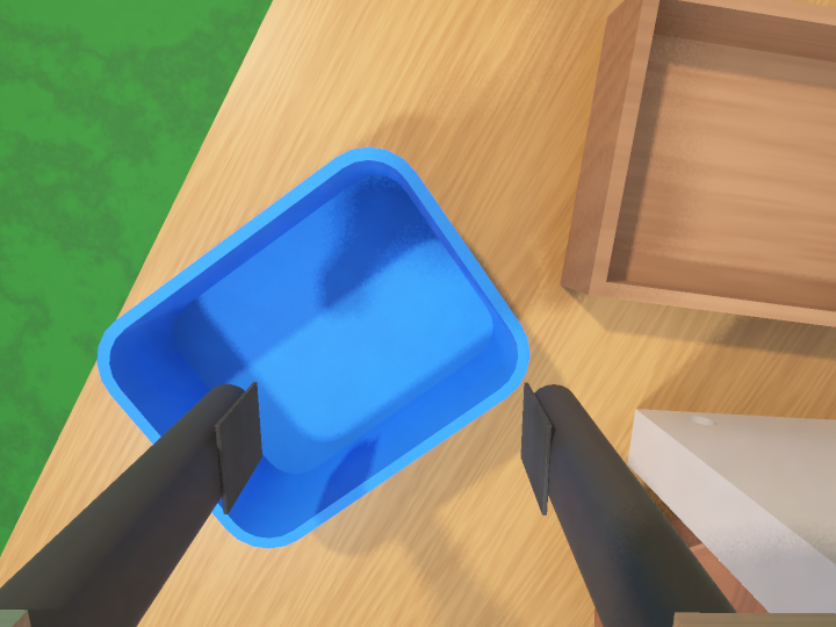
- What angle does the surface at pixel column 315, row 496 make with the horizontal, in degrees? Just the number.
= 90
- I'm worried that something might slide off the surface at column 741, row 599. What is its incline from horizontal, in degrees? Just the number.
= 45
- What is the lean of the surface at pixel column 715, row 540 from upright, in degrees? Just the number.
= 0
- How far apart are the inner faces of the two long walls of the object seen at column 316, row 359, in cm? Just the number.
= 9.1
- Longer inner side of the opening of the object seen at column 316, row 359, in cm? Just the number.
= 11.9
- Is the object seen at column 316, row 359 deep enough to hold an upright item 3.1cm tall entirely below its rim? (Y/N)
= Y
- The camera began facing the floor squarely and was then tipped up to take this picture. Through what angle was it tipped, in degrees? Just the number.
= 10
